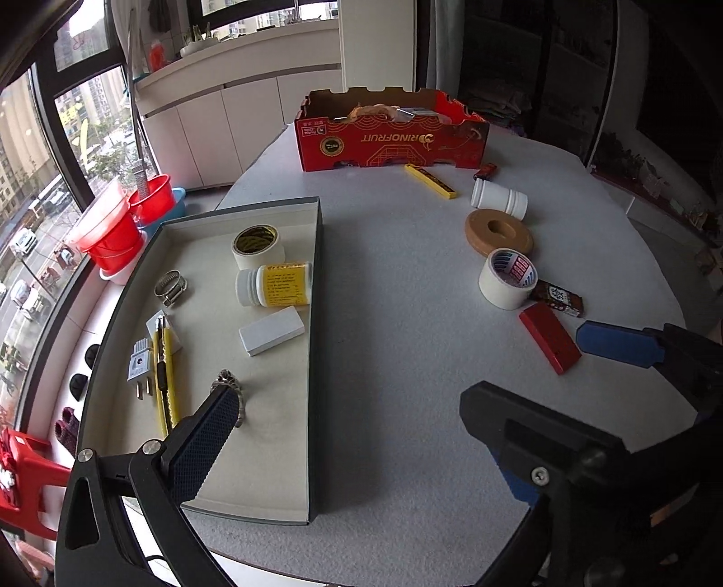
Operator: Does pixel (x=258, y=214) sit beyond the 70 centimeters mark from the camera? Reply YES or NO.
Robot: NO
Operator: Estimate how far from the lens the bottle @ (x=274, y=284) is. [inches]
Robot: 8.1 inches
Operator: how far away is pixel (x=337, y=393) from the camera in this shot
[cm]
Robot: 19.1 centimeters
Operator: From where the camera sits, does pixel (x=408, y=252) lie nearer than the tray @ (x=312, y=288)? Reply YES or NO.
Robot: NO
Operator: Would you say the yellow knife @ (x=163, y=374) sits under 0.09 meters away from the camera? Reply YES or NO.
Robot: NO
